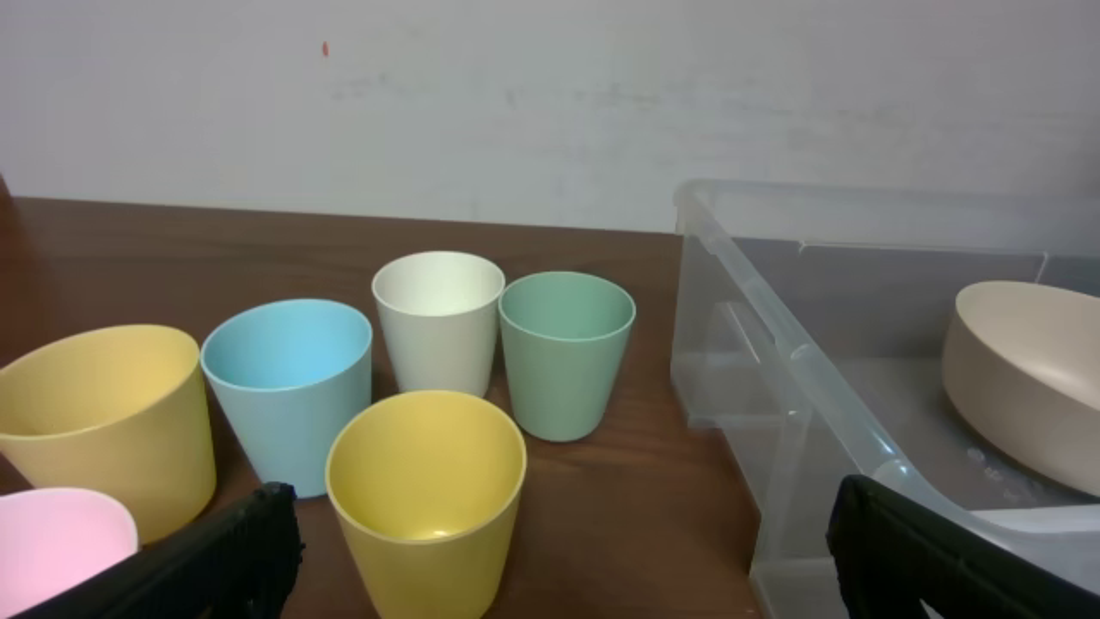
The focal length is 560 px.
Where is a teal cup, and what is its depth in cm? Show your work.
Location: (568, 310)
Edge pixels: (527, 430), (579, 273)
Size in the image = sqrt((579 - 527)^2 + (430 - 273)^2) = 165 px
True size: about 10.0 cm
Depth = focal length * true size / size in the image = 560 * 10.0 / 165 = 33.9 cm
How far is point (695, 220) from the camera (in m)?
0.312
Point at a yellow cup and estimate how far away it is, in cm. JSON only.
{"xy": [425, 470], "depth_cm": 25.8}
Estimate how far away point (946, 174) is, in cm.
58.6
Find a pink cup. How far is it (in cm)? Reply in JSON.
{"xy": [66, 525], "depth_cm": 19.0}
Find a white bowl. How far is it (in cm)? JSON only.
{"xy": [1049, 415], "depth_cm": 29.0}
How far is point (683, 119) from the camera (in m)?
0.553
